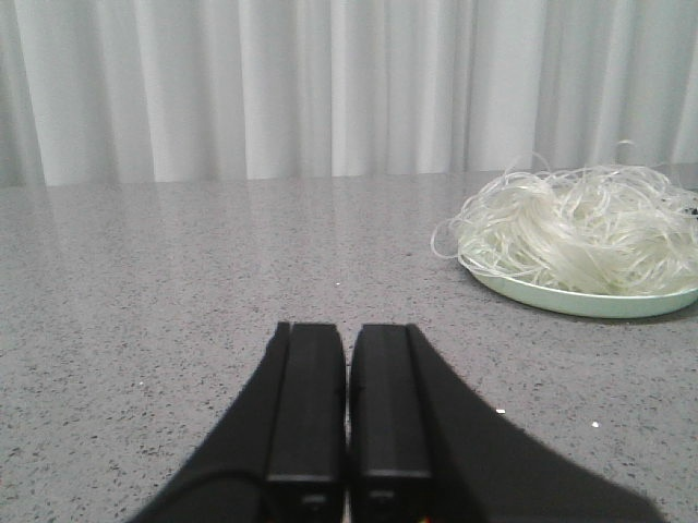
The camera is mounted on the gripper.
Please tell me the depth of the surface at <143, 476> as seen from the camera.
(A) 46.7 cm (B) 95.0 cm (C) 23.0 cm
(C) 23.0 cm
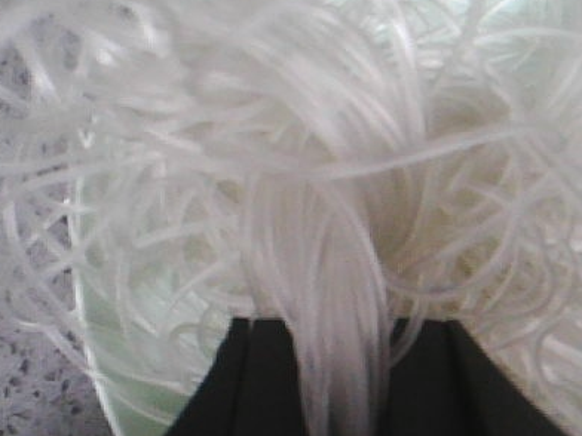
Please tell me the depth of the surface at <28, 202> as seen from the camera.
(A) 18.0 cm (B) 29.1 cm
(A) 18.0 cm
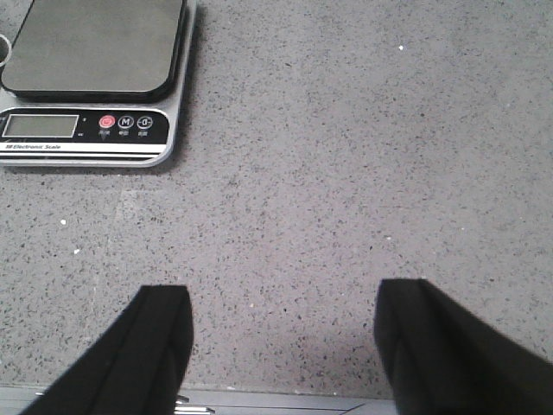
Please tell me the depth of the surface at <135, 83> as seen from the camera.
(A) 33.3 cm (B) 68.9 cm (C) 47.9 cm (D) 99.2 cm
(A) 33.3 cm
